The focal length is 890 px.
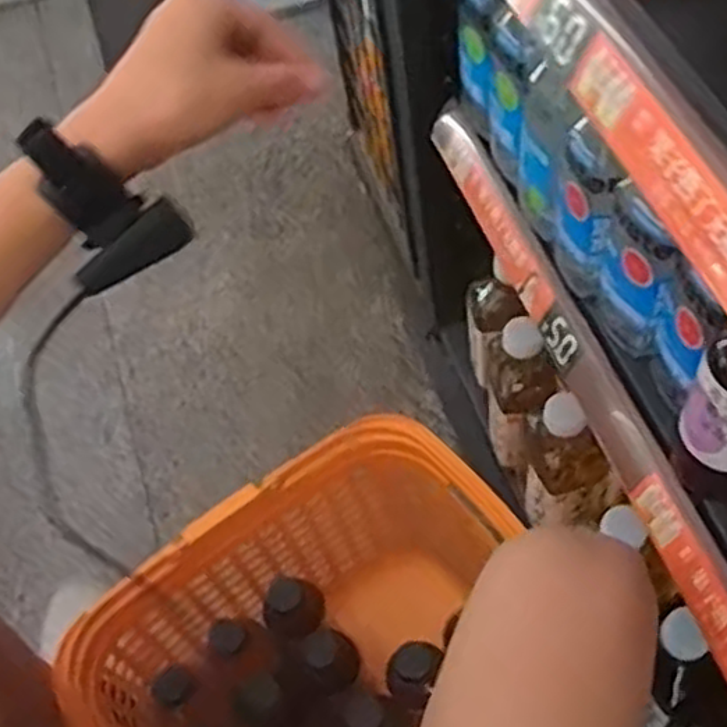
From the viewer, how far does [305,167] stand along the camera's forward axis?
1500 millimetres

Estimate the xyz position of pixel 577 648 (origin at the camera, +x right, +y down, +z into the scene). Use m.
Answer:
(0.133, 0.177, 0.533)

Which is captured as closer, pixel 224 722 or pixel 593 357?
pixel 593 357

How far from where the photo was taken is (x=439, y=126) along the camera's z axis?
0.875m

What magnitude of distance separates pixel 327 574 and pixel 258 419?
0.299m

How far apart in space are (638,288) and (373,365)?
0.686 metres

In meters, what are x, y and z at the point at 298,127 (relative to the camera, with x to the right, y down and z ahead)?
(-0.106, -0.391, 1.524)

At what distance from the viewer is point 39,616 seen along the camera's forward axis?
3.602 feet

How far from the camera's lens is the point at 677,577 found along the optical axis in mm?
603

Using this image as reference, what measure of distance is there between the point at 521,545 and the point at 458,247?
59.6 centimetres

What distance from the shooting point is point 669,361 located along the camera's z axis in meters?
0.618

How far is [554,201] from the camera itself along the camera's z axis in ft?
2.301

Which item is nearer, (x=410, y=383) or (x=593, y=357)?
(x=593, y=357)

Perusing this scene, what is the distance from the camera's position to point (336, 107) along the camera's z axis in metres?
1.534

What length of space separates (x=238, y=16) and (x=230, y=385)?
0.792 m

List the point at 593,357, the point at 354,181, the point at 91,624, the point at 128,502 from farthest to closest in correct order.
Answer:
1. the point at 354,181
2. the point at 128,502
3. the point at 91,624
4. the point at 593,357

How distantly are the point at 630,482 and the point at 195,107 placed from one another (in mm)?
398

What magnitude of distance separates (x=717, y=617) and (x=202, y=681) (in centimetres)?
51.4

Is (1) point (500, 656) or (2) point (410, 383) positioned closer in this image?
(1) point (500, 656)

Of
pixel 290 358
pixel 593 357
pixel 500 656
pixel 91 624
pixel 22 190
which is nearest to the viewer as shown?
pixel 22 190

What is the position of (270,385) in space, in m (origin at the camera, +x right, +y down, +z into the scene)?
(-0.130, 0.032, 1.270)

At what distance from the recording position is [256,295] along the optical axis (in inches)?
55.44

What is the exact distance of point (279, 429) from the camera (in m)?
1.221
